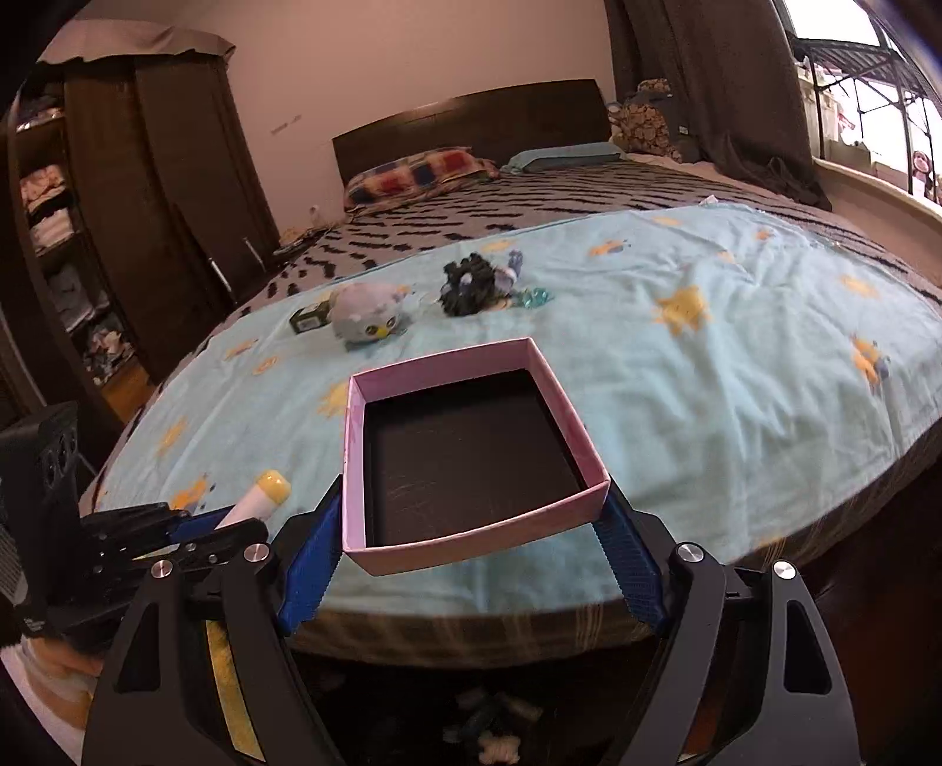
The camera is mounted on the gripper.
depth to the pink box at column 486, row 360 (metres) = 0.142
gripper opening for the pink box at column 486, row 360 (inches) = 3.0
